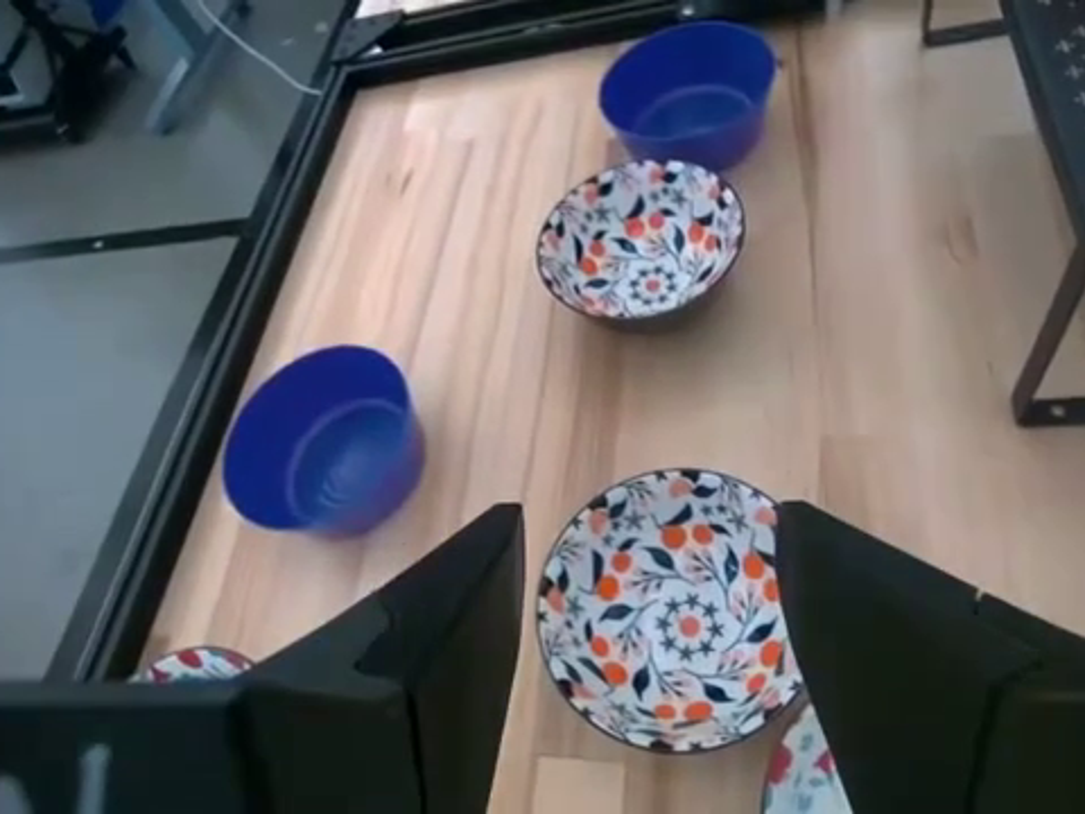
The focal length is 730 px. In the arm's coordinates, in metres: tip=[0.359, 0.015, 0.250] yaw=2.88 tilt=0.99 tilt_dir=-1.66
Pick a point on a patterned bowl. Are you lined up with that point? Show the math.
Patterned bowl: at (801, 781)
Where the gripper would land if it went straight down: (757, 773)
Gap right in the picture ≈ 0.015 m
Gap up in the picture ≈ 0.000 m
Picture right, in the arm's axes = (cos(yaw), sin(yaw)) = (cos(2.88), sin(2.88)) = (-0.966, 0.259)
Picture up, in the arm's axes = (-sin(yaw), cos(yaw)) = (-0.259, -0.966)
Move = gap right × picture right + gap up × picture up = 0.015 × (-0.966, 0.259) + 0.000 × (-0.259, -0.966) = (-0.014, 0.004) m
New position = tip + move = (0.359, 0.015) + (-0.014, 0.004) = (0.345, 0.019) m
Distance to move = √((-0.014)² + 0.004²) = 0.015 m
Lined up (within 0.02 m)? 0.015 < 0.02, so yes
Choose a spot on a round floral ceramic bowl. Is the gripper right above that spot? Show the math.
Round floral ceramic bowl: at (661, 613)
Where the gripper would land if it went straight down: (757, 773)
Gap right in the picture ≈ -0.038 m
Gap up in the picture ≈ 0.078 m
Picture right, in the arm's axes = (cos(yaw), sin(yaw)) = (cos(2.88), sin(2.88)) = (-0.966, 0.259)
Picture up, in the arm's axes = (-sin(yaw), cos(yaw)) = (-0.259, -0.966)
Move = gap right × picture right + gap up × picture up = -0.038 × (-0.966, 0.259) + 0.078 × (-0.259, -0.966) = (0.017, -0.085) m
New position = tip + move = (0.359, 0.015) + (0.017, -0.085) = (0.376, -0.070) m
Distance to move = √(0.017² + (-0.085)²) = 0.087 m
Lined up (within 0.02 m)? 0.087 ≥ 0.02, so no
